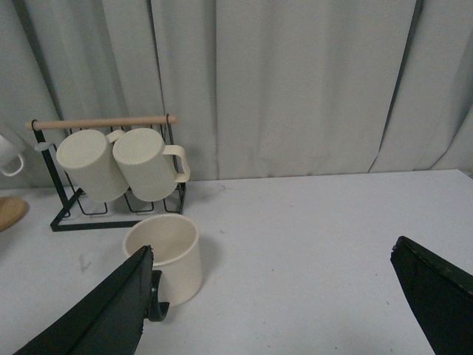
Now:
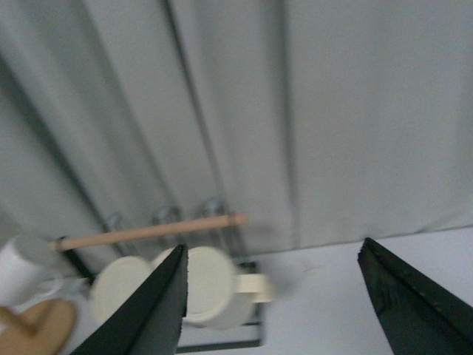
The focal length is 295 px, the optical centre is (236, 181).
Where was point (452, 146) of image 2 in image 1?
[318, 97]
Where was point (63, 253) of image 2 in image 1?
[34, 131]
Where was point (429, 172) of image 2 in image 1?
[305, 117]
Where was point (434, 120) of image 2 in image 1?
[305, 75]
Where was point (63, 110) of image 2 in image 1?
[59, 20]
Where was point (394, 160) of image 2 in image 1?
[282, 102]
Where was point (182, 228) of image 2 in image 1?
[131, 121]
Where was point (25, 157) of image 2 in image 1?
[18, 54]
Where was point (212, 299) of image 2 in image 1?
[145, 154]
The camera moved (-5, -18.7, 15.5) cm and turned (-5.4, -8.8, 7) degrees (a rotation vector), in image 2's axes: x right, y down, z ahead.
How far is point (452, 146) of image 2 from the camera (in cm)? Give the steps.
In image 1: (318, 97)
Lens distortion: small
Without the rotation = (318, 97) rotated by (5.4, 8.8, -7) degrees = (359, 47)
Shift in y = 47 − 146 = -99 px
Pixels from centre = 47 − 181 = -134 px
Depth = (focal length × move down − pixels from centre × move ahead) / shift = (295 × (-18.7) − (-134) × 15.5) / (-99) = (-5516.5 − (-2077)) / (-99) = -3439.5 / (-99) = 34.7 cm
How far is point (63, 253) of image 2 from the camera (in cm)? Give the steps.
In image 1: (34, 131)
Lens distortion: small
Without the rotation = (34, 131) rotated by (5.4, 8.8, -7) degrees = (86, 128)
Shift in y = 128 − 253 = -125 px
Pixels from centre = 128 − 181 = -53 px
Depth = (focal length × move down − pixels from centre × move ahead) / shift = (295 × (-18.7) − (-53) × 15.5) / (-125) = (-5516.5 − (-821.5)) / (-125) = -4695 / (-125) = 37.6 cm
